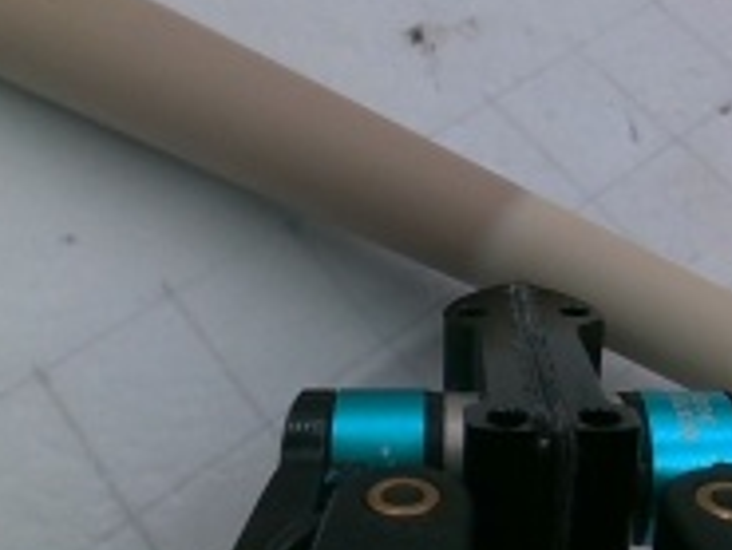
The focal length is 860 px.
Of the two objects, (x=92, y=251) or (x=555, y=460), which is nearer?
(x=555, y=460)

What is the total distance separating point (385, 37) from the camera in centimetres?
14.9

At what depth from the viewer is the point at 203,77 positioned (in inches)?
4.90

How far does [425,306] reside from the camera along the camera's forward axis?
0.122m

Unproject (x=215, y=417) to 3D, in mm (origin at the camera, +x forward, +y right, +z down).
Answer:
(114, -19, 19)

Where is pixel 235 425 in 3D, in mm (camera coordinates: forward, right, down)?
(113, -17, 20)

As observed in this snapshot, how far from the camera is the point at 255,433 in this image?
11.3 centimetres

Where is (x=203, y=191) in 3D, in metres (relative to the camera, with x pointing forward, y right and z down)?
(0.132, -0.024, -0.012)

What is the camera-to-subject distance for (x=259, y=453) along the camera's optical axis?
11.1cm

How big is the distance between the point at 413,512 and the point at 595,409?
19 mm

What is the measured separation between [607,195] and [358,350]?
0.047 metres

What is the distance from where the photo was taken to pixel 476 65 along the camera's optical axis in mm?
146

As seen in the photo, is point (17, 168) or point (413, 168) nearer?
point (413, 168)

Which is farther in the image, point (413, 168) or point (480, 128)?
point (480, 128)

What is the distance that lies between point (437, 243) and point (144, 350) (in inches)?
1.76

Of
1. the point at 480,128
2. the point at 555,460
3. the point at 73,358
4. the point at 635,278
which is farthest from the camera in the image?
the point at 480,128

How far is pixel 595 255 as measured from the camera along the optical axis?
0.317 feet

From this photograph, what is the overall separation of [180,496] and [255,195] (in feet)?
0.153

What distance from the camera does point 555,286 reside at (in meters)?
0.097

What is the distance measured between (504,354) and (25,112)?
0.094m

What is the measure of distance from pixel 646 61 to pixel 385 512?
0.109 m

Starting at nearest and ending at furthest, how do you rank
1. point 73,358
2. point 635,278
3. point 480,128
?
1. point 635,278
2. point 73,358
3. point 480,128

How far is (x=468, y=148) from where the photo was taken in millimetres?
137
